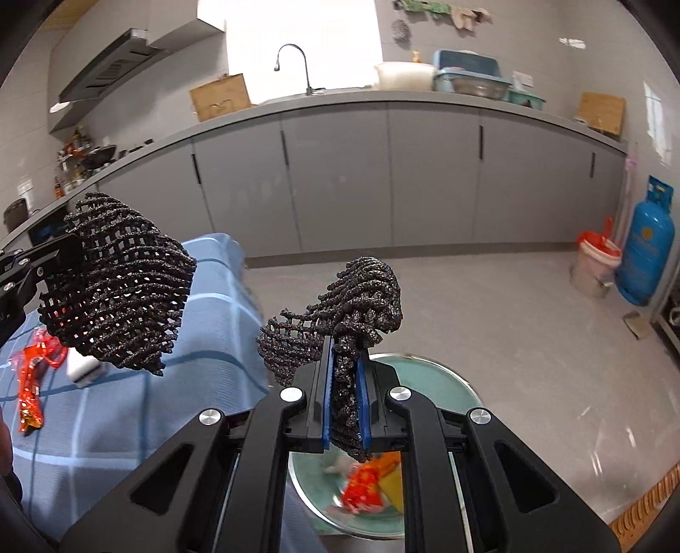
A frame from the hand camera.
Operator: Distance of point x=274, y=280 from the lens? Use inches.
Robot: 47.9in
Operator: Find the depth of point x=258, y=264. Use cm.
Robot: 128.6cm
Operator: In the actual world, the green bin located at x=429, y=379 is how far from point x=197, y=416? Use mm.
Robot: 297mm
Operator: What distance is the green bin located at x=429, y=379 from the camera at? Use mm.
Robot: 301mm
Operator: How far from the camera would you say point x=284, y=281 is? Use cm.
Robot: 119.8cm
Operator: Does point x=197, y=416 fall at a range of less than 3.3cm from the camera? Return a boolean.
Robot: False
